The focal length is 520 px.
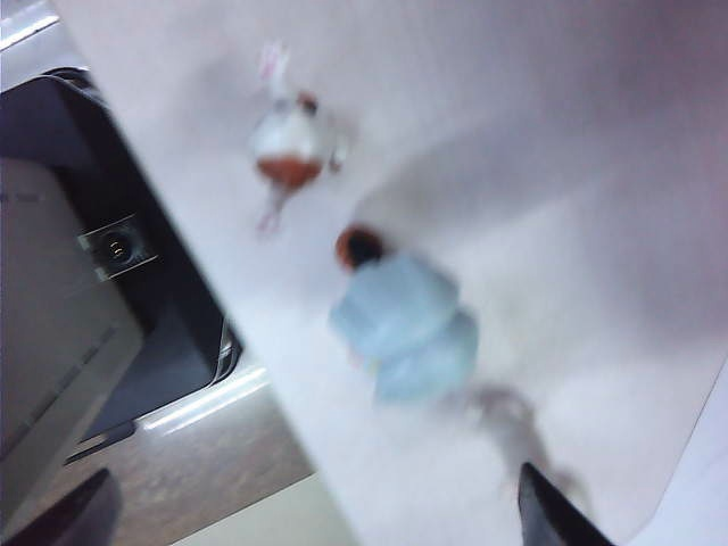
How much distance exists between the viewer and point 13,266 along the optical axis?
1.846 feet

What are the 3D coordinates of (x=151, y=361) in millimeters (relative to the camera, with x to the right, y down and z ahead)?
(-344, 142, 818)

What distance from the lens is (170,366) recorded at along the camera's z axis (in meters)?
0.823

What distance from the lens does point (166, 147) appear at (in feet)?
0.556

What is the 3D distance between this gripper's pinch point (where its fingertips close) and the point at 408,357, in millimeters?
41

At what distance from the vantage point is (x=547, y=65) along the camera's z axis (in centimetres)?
17.5

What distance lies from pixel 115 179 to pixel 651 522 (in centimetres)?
78.6

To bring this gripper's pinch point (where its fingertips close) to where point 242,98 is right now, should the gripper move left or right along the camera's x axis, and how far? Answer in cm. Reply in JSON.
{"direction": "left", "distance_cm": 3.3}

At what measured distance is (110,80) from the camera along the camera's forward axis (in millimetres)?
164

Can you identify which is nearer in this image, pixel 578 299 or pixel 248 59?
pixel 248 59

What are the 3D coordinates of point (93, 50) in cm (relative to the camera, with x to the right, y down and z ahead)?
(-8.6, -6.9, 16.2)

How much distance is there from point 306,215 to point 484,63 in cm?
7.8

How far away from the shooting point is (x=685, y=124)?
18.4cm

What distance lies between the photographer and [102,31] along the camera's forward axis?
0.528 feet

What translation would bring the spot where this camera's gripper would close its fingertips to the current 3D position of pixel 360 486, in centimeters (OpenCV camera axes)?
(0.5, 4.6, 10.6)

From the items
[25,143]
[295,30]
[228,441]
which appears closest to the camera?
[295,30]

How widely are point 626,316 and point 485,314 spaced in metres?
0.055

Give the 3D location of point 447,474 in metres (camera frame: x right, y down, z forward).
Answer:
(0.030, 0.080, 0.205)

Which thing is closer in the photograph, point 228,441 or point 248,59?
point 248,59

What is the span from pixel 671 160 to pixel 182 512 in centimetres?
115.1

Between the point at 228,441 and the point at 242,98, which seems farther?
the point at 228,441

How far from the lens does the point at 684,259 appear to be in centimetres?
19.5

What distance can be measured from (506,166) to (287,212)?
3.07 inches

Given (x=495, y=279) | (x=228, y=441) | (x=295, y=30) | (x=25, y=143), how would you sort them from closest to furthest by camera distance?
(x=295, y=30) → (x=495, y=279) → (x=25, y=143) → (x=228, y=441)

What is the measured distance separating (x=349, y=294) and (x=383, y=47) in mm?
87

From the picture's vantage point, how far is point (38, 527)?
0.248ft

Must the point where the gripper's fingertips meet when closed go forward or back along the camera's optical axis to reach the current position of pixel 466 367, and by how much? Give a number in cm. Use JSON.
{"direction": "forward", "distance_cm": 3.7}
